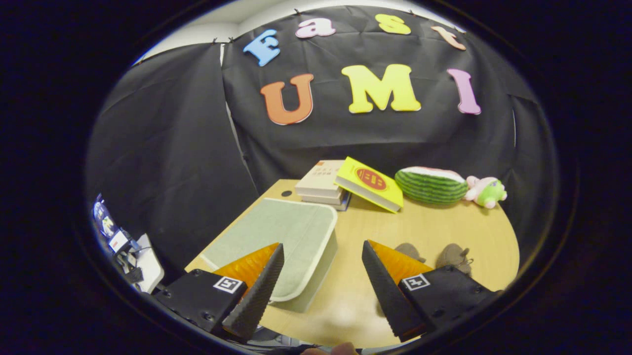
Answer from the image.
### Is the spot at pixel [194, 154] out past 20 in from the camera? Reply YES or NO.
YES

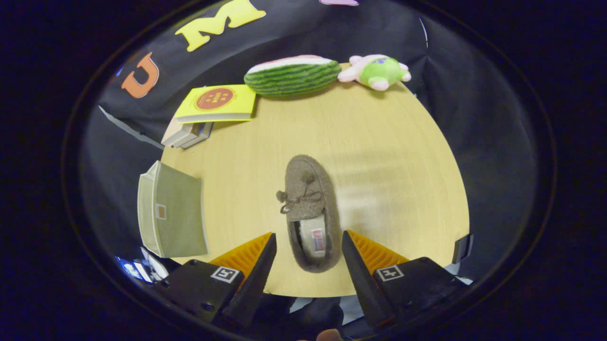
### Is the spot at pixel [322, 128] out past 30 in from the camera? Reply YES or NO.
NO

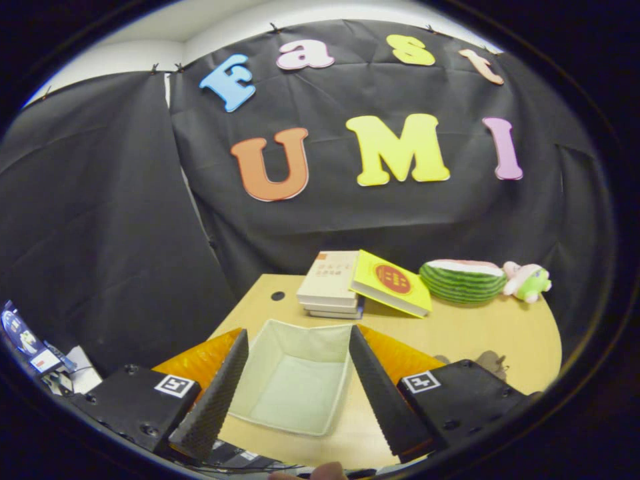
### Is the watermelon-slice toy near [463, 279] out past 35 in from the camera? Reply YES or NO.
NO

